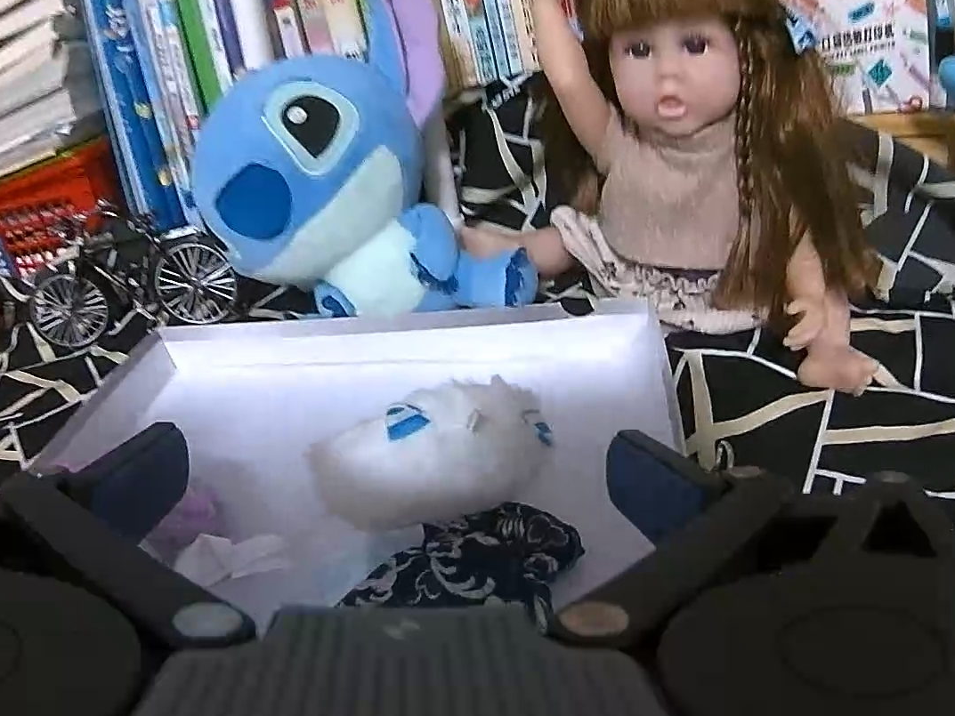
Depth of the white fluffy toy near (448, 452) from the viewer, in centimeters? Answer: 21 cm.
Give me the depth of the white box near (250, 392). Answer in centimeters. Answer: 37 cm.
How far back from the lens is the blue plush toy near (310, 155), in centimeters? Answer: 34 cm.
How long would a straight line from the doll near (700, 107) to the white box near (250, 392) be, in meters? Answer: 0.29 m.
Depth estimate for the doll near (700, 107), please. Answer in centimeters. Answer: 29 cm.
